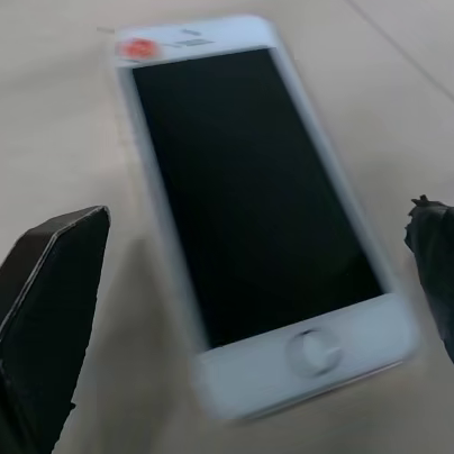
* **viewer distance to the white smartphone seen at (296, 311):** 10.3 cm
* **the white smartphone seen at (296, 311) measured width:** 5.3 cm
